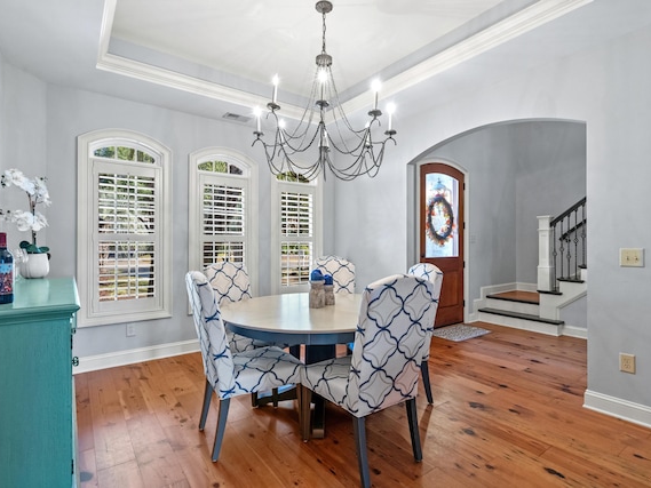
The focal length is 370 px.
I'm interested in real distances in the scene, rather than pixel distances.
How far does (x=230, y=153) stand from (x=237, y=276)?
1.70 metres

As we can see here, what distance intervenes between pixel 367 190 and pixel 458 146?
1.65 meters

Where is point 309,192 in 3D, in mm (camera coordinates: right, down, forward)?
(-214, -703, 5035)

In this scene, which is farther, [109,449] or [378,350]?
[109,449]

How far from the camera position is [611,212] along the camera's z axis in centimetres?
254

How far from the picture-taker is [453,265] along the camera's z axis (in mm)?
5310

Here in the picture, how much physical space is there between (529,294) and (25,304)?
21.0 feet

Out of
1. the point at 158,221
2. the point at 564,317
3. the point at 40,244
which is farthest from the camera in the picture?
the point at 564,317

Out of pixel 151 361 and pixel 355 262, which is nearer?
pixel 151 361

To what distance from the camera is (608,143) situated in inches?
101

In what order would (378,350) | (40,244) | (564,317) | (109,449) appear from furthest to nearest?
(564,317) > (40,244) > (109,449) > (378,350)

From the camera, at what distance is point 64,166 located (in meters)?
3.42

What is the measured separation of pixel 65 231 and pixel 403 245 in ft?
11.2

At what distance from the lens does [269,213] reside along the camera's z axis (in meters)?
4.62

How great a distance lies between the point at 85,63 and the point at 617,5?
372cm

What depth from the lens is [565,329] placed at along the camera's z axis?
4671 mm

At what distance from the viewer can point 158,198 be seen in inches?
153

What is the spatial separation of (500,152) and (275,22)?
456 centimetres

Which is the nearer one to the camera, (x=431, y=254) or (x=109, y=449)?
(x=109, y=449)

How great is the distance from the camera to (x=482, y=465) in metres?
1.98

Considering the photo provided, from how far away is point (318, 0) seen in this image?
2.58m

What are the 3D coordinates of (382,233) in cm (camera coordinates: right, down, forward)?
(72, -13, 459)

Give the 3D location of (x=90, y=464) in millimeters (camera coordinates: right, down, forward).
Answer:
(-1283, 1210, 2053)
